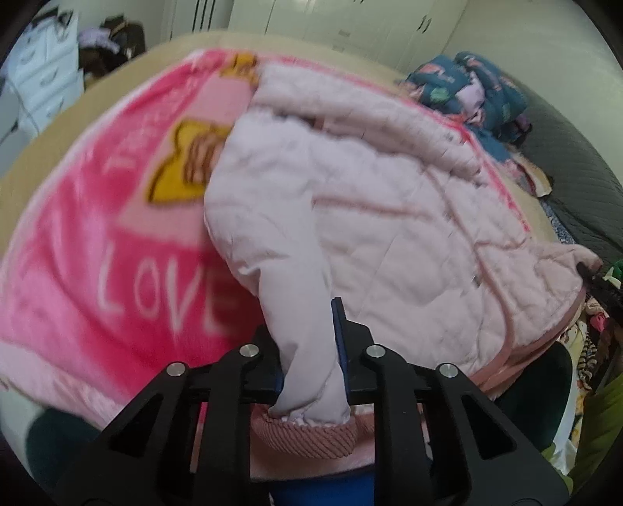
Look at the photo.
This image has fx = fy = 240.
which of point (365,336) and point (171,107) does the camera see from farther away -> My answer is point (171,107).
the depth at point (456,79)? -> Roughly 81.2 cm.
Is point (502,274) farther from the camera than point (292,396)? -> yes
